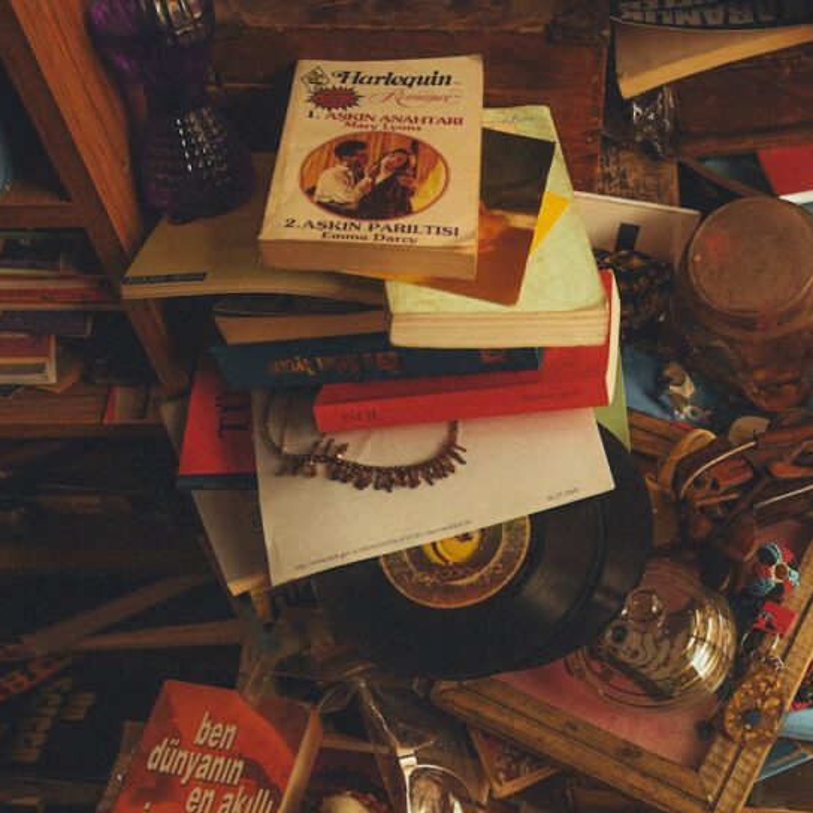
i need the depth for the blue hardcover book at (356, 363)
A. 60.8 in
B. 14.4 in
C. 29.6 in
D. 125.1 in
C. 29.6 in
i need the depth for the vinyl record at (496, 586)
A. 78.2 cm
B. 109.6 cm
A. 78.2 cm
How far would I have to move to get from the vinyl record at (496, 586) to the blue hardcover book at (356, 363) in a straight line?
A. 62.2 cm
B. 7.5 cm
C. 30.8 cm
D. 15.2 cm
D. 15.2 cm
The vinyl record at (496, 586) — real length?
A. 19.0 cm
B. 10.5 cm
A. 19.0 cm
